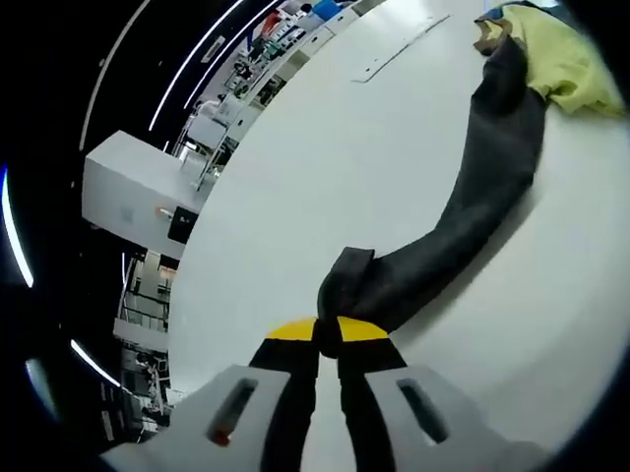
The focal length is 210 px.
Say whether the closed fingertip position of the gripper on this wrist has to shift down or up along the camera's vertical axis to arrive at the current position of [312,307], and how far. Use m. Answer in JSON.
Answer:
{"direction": "down", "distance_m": 0.024}

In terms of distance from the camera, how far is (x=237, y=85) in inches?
162.07

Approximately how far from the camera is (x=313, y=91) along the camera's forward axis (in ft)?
1.398

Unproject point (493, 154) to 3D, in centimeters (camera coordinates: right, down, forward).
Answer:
(13.4, -6.1, 11.5)

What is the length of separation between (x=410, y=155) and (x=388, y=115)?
7.9cm

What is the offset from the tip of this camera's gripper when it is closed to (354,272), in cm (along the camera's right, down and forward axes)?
(2.2, -2.4, 0.5)

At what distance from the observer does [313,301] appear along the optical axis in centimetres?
19.7

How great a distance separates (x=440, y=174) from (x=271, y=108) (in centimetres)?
74.1

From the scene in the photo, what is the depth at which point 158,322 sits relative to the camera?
12.577 feet

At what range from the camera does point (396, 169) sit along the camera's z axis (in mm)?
181

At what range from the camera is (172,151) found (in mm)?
4633

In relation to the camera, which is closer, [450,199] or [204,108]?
[450,199]

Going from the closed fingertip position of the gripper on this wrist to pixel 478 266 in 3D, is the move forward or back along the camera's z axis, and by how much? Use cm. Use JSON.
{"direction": "back", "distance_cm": 1.8}

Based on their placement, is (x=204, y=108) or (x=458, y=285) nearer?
(x=458, y=285)

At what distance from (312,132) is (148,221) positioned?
2.666 metres

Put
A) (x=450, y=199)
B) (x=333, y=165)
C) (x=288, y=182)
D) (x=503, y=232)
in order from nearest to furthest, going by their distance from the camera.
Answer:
1. (x=503, y=232)
2. (x=450, y=199)
3. (x=333, y=165)
4. (x=288, y=182)

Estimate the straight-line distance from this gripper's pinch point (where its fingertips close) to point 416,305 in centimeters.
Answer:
6.2

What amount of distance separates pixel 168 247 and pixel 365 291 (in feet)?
9.717

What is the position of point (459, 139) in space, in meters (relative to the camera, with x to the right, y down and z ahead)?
(0.117, -0.081, 0.140)

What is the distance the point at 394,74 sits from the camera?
0.234 m

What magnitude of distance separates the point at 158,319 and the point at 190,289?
5538 millimetres

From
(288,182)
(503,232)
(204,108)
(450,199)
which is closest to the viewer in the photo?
(503,232)

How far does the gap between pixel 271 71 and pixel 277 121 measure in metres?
2.190

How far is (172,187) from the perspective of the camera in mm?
1976

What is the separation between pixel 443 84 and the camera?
165 mm

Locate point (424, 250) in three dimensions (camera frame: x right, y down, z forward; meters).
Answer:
(0.063, 0.012, 0.120)

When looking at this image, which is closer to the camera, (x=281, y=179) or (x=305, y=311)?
(x=305, y=311)
